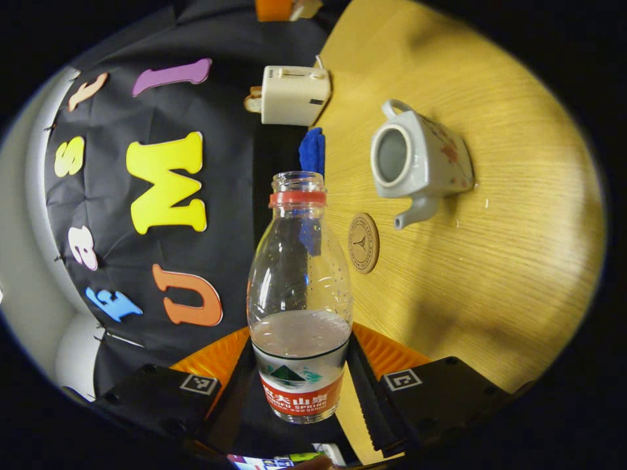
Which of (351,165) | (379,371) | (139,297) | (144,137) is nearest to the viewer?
(379,371)

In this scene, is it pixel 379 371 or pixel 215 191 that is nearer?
pixel 379 371

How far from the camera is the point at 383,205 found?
9.78 inches

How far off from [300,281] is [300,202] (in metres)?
0.04

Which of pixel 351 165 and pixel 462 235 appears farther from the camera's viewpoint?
pixel 351 165

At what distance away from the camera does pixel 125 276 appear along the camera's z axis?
0.58 meters

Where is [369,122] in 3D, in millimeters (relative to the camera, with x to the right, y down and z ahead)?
(80, -179, 247)

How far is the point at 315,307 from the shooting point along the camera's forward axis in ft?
0.32

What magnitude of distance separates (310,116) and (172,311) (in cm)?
90.5

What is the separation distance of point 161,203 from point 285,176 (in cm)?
64.6

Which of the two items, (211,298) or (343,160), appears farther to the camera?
(211,298)

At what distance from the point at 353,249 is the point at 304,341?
0.25 metres

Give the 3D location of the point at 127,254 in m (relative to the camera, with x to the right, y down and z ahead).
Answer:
(-0.712, 0.081, 0.560)

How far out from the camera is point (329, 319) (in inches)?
3.88

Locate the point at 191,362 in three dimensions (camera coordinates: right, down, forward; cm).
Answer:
(-6.4, 7.7, 7.7)

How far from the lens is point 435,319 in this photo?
15.6 cm

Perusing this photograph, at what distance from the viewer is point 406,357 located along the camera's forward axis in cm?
8.6

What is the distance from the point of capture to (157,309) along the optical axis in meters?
0.63

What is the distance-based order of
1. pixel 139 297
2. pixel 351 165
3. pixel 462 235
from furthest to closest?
pixel 139 297 > pixel 351 165 > pixel 462 235

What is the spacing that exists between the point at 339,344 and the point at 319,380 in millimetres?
29

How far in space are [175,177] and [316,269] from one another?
2.150 feet

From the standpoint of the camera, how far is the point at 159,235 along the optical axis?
56.8 centimetres

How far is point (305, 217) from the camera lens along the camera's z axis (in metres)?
0.10
